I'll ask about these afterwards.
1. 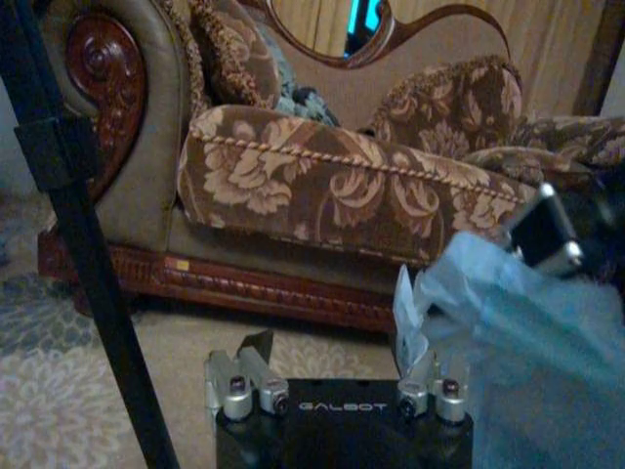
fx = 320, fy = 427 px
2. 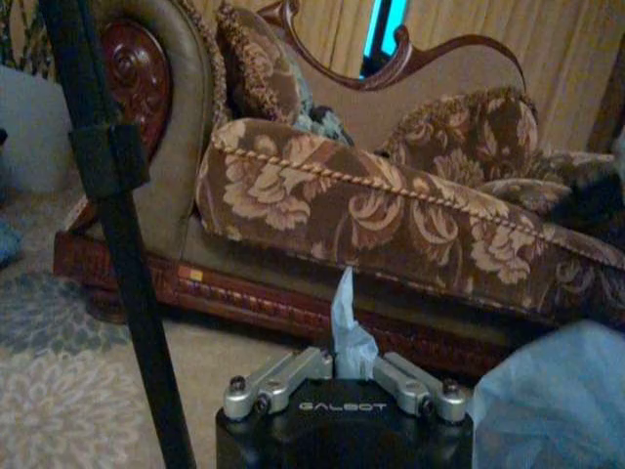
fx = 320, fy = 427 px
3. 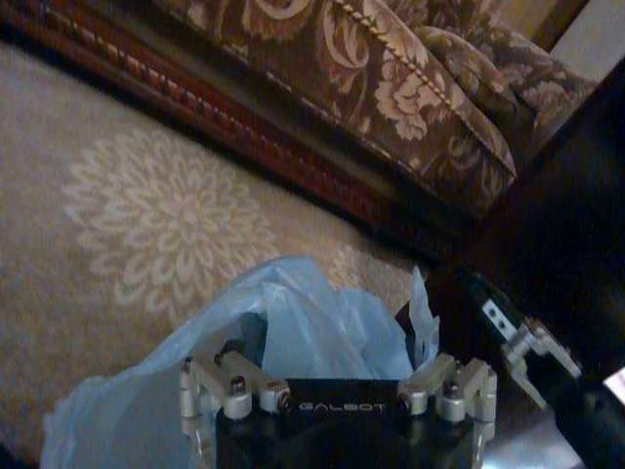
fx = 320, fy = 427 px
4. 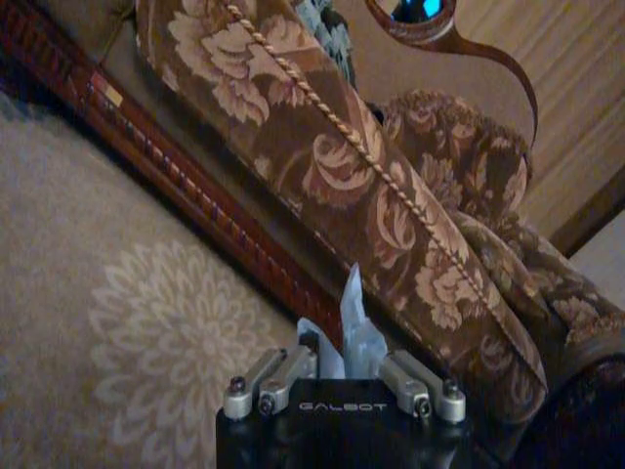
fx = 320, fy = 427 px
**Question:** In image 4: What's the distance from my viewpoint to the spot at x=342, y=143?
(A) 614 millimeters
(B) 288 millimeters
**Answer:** A

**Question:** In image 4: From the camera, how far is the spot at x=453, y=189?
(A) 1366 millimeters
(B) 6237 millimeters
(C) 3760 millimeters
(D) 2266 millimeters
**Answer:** A

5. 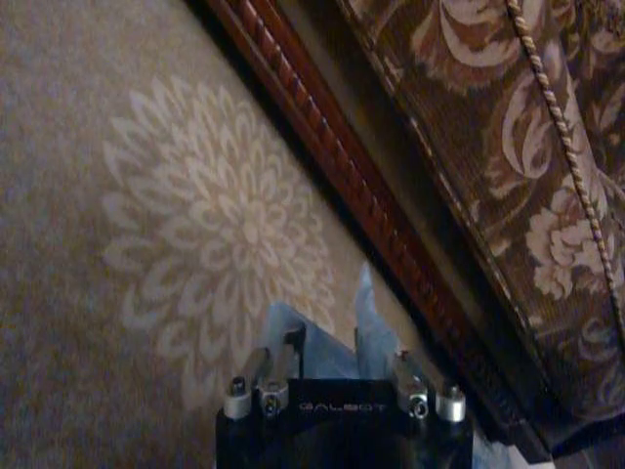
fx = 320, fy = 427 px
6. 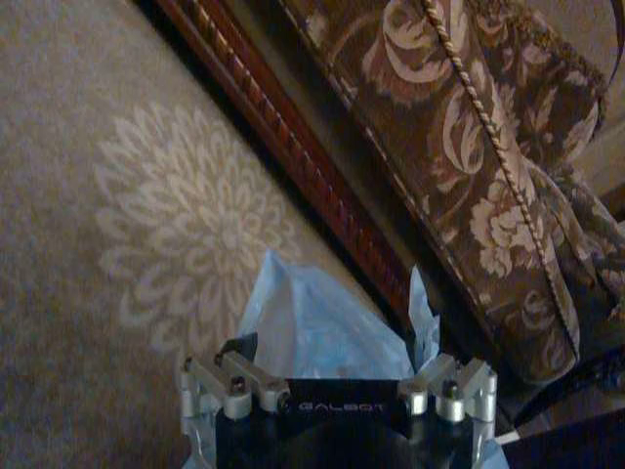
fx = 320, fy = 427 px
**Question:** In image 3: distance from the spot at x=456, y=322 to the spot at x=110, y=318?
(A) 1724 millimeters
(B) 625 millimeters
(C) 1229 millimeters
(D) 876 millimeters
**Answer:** B

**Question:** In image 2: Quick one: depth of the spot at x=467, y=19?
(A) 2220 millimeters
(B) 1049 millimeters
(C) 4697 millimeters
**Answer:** A

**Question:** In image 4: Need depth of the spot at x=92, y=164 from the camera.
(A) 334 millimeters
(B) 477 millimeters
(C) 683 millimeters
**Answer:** C

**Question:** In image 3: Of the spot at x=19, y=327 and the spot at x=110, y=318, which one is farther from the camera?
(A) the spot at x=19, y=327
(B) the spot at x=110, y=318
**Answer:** B

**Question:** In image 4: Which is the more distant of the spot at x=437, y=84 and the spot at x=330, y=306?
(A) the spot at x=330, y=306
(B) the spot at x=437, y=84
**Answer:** B

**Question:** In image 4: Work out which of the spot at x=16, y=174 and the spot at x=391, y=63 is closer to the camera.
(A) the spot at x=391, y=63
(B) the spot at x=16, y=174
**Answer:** B

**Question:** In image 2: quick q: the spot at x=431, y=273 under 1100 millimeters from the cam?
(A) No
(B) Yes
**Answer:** B

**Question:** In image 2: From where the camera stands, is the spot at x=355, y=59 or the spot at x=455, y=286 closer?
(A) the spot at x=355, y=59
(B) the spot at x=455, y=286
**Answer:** B

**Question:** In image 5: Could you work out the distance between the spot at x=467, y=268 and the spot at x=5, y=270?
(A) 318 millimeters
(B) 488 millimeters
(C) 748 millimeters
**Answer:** C

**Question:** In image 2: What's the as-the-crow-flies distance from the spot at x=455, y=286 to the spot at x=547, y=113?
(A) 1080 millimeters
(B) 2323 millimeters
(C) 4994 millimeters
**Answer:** B

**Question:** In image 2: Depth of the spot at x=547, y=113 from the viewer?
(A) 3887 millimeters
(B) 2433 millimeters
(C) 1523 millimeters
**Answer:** B

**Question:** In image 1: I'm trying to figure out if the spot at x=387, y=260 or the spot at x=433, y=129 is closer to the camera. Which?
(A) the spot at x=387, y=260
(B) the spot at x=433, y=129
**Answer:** A

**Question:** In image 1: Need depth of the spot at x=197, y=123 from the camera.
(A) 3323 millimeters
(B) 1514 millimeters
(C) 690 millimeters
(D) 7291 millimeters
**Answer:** C

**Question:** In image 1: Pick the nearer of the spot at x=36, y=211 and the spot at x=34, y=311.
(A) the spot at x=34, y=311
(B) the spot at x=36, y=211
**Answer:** A

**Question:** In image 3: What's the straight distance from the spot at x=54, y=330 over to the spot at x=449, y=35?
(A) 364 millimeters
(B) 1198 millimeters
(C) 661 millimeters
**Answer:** B

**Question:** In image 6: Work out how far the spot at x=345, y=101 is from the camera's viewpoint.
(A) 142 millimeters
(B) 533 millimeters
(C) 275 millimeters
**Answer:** B

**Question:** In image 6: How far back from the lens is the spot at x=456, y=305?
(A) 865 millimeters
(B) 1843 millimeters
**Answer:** A

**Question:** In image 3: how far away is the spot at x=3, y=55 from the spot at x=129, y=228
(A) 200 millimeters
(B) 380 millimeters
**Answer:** B

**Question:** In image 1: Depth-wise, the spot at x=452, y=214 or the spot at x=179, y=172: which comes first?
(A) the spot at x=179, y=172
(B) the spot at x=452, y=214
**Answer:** A

